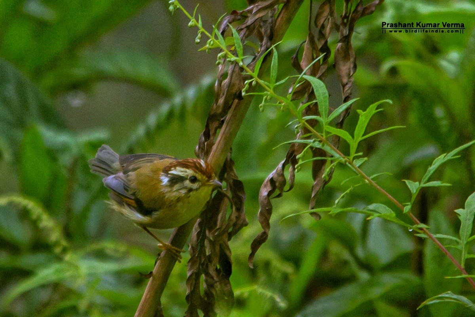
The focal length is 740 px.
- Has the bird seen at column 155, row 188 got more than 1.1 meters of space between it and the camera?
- No.
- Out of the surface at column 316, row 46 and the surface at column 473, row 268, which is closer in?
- The surface at column 316, row 46.
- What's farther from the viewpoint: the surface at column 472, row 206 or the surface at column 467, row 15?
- The surface at column 467, row 15.
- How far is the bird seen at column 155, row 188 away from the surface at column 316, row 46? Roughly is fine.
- 0.16 meters.
